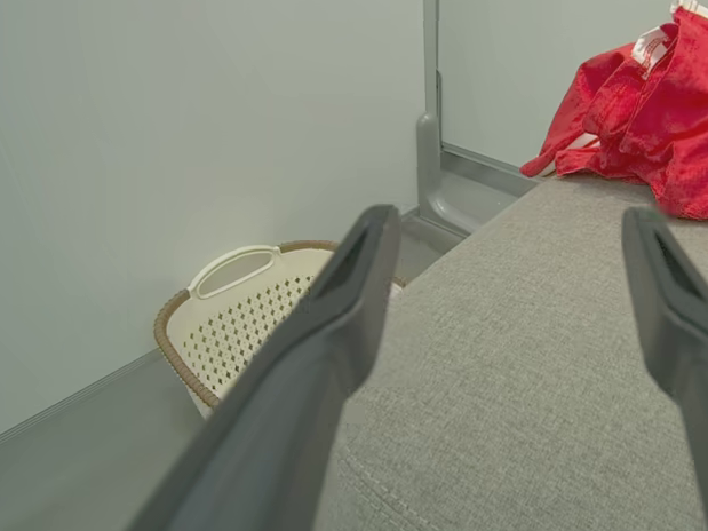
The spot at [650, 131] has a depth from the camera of 37 centimeters.
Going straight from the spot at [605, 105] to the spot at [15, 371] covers 62 centimeters.
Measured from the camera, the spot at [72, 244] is 63 centimeters away.
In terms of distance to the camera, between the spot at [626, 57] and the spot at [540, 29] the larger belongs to the spot at [540, 29].
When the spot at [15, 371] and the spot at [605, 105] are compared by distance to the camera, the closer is the spot at [605, 105].
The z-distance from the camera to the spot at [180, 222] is 69 centimeters.
